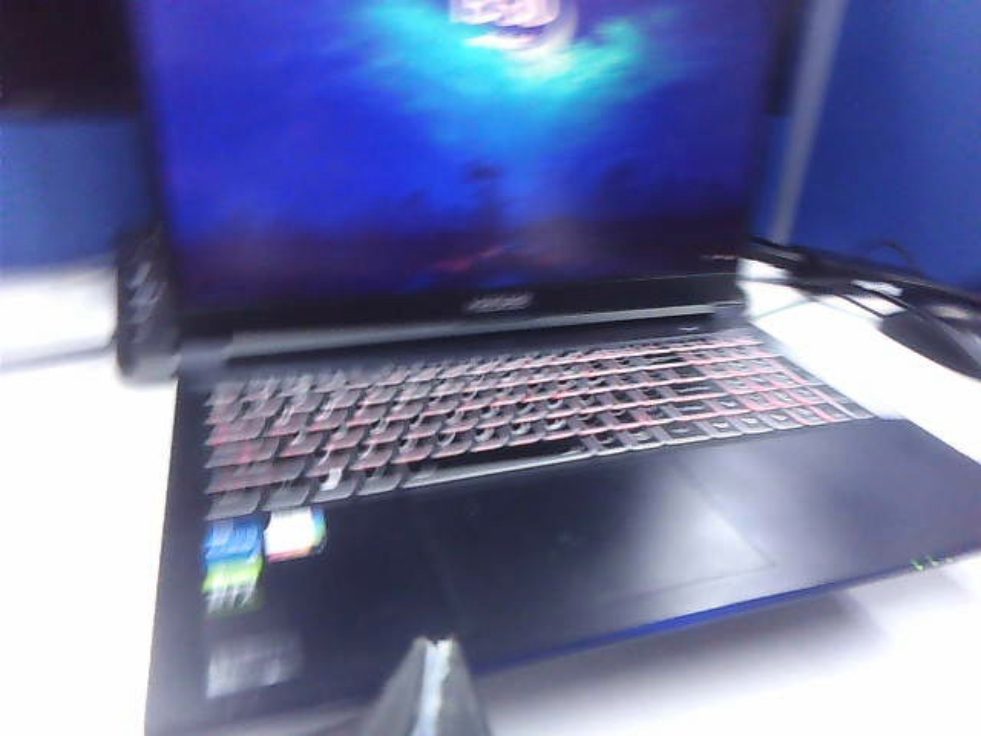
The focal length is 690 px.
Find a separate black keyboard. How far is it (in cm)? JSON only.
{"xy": [331, 436], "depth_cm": 31.9}
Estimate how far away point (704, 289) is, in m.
0.475
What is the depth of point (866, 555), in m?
0.271
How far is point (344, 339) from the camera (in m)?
0.397
